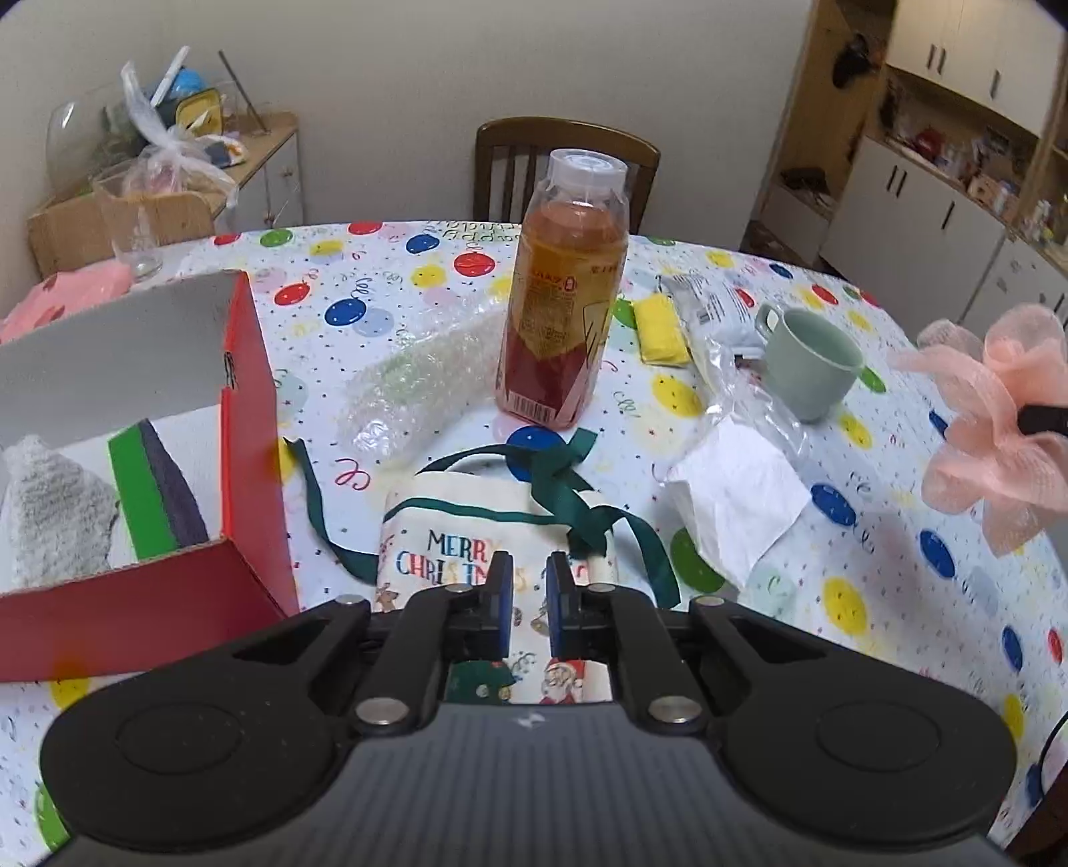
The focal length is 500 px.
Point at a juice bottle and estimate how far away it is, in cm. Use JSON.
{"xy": [567, 300], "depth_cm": 28.7}
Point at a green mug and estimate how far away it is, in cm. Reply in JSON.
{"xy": [809, 360], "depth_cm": 36.2}
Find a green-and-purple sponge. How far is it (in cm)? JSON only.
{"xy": [150, 494], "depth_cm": 20.0}
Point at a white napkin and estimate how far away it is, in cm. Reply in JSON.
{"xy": [733, 499], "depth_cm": 30.4}
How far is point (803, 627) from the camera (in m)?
0.27
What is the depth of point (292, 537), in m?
0.28
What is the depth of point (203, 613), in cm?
17.8
